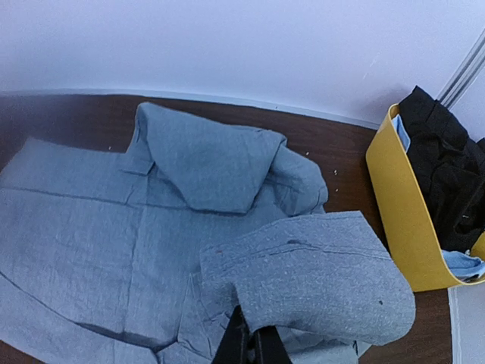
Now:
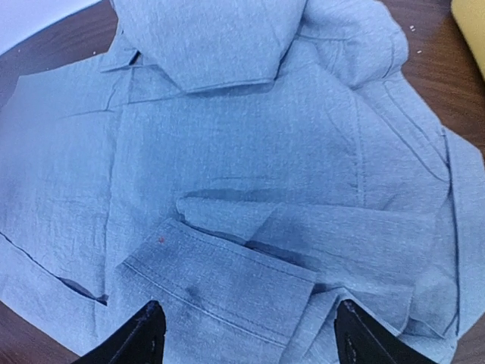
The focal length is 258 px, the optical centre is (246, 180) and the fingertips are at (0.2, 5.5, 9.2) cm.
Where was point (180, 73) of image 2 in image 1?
[192, 197]
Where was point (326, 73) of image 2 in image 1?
[279, 209]
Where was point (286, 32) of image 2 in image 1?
[259, 183]
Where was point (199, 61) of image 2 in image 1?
[205, 192]
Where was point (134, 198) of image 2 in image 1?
[153, 272]
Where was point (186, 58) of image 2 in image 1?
[198, 188]
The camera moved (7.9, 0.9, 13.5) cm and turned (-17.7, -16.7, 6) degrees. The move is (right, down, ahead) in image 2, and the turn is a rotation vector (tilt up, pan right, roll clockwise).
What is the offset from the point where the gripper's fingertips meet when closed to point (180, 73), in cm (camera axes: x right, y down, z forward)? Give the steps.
Match in image 1: (192, 197)
Lens distortion: large, but it has little effect on this depth
Corrected for the turn = (192, 197) rotated by (17.7, 16.7, -6) degrees = (266, 118)
Shift in x = 266 - 180 = 86 px
Pixels from centre = 266 - 246 = 20 px
Depth = (focal length * move right - pixels from centre * move ahead) / shift = (258 * 7.9 - 20 * 13.5) / 86 = (2038.2 - 270) / 86 = 1768.2 / 86 = 20.6 cm
Right of the camera ≈ -5.7 cm
Down from the camera ≈ -9.3 cm
From the fingertips = (right, down, depth) - fingertips = (-5.7, -9.3, 20.6) - (0.2, 5.5, 9.2) = (-5.9, -14.8, 11.4) cm
If I closed now, would that point be between the fingertips? no
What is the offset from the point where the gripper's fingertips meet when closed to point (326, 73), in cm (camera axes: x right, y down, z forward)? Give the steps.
Match in image 1: (279, 209)
Lens distortion: too large to triangulate
Estimated depth ≈ 17.6 cm
Right of the camera ≈ 6.1 cm
Down from the camera ≈ -8.1 cm
From the fingertips = (right, down, depth) - fingertips = (6.1, -8.1, 17.6) - (0.2, 5.5, 9.2) = (5.9, -13.6, 8.4) cm
If I closed now, would that point be between the fingertips? no
